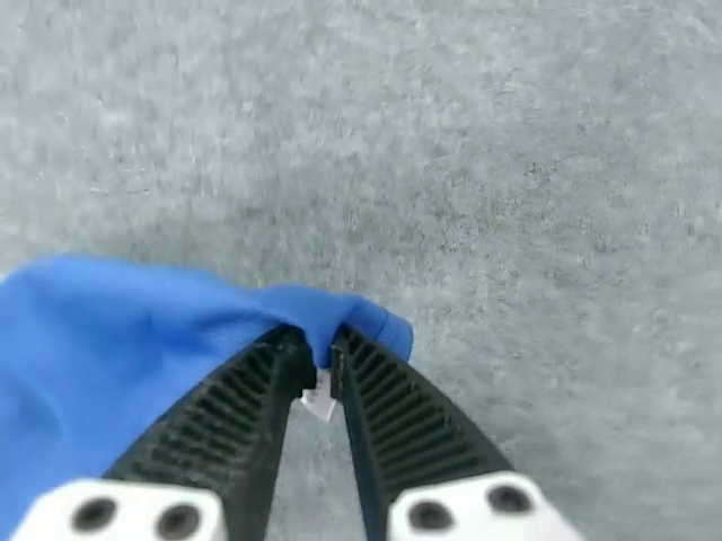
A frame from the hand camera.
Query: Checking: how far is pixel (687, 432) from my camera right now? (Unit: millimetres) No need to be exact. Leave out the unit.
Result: 280
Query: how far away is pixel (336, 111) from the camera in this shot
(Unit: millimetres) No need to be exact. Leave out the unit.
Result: 283
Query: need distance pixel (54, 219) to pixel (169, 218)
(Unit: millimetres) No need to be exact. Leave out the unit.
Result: 57
